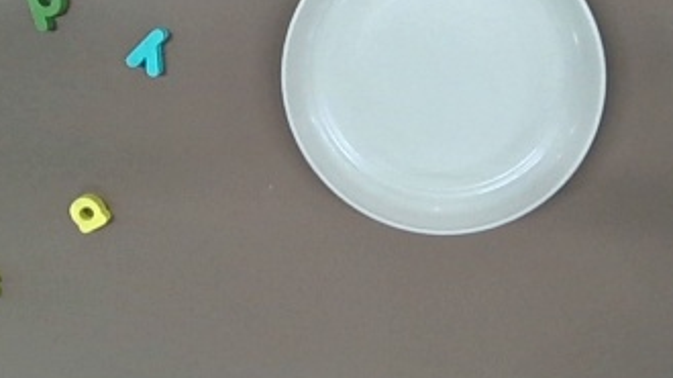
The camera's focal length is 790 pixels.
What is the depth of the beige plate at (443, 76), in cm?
48.2
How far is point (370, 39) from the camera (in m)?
0.502
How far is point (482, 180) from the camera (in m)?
0.519
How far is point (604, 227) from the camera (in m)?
0.521
